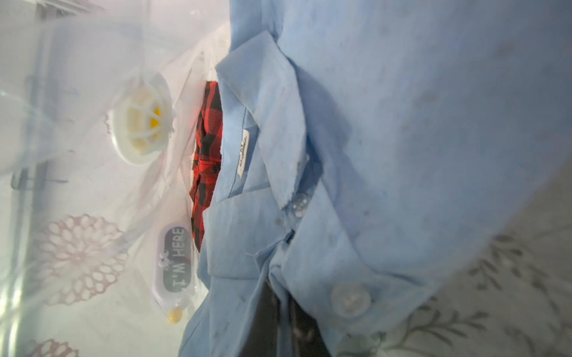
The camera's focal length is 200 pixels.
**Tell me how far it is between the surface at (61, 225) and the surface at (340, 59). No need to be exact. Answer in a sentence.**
The direct distance between the surface at (61, 225) and the surface at (340, 59) works out to 0.74 m.

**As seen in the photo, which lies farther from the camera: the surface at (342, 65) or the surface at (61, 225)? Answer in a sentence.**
When the surface at (342, 65) and the surface at (61, 225) are compared by camera distance, the farther is the surface at (61, 225).

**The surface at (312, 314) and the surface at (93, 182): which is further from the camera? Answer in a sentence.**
Out of the surface at (312, 314) and the surface at (93, 182), the one further from the camera is the surface at (93, 182).

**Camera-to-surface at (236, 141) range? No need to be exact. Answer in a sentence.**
Looking through the camera, the surface at (236, 141) is about 0.15 m away.

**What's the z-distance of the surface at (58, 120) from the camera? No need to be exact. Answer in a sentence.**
The z-distance from the camera to the surface at (58, 120) is 0.50 m.

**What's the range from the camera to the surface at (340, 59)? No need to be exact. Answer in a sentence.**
The camera's distance to the surface at (340, 59) comes out to 0.07 m.

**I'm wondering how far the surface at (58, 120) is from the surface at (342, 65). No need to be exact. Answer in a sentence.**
The estimated distance from the surface at (58, 120) to the surface at (342, 65) is 0.73 m.

